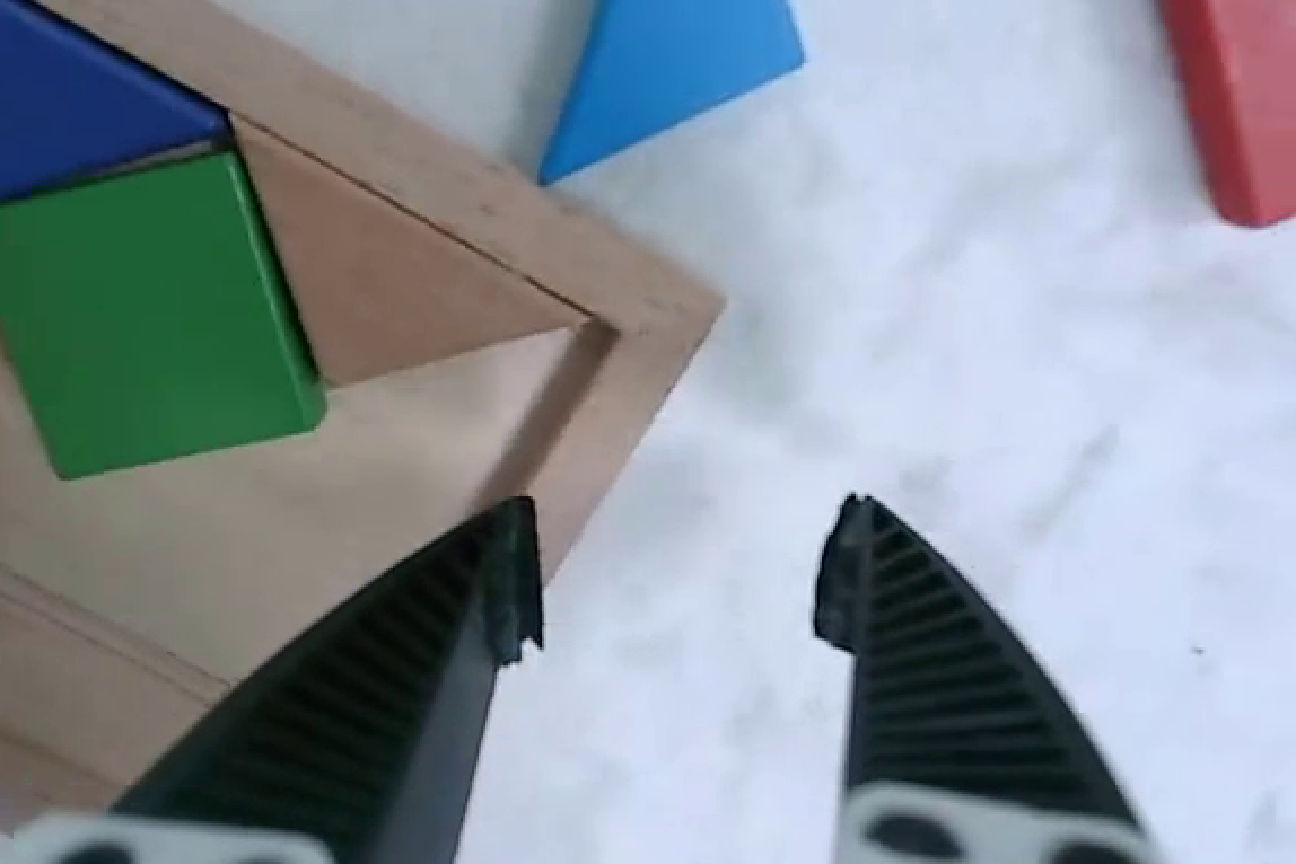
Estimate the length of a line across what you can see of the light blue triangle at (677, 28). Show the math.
Actual size ≈ 2.4 cm
Edges: (601, 1), (793, 69)
Apparent size = √((793 − 601)² + (69 − 1)²) = 204 px
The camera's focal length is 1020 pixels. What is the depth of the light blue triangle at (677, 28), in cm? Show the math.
Depth = focal length × actual size ÷ apparent size = 1020 × 2.4 ÷ 204 = 12.0 cm
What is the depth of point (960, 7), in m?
0.13
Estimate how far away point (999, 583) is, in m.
0.15
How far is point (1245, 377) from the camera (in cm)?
14.1
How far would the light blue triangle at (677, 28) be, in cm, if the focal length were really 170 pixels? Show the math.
Depth = focal length × actual size ÷ apparent size = 170 × 2.4 ÷ 204 = 2.0 cm
